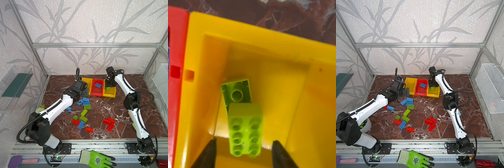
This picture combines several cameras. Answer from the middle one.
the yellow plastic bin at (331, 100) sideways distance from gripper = Right: 7.3 cm.
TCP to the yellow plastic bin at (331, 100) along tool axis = 1.4 cm.
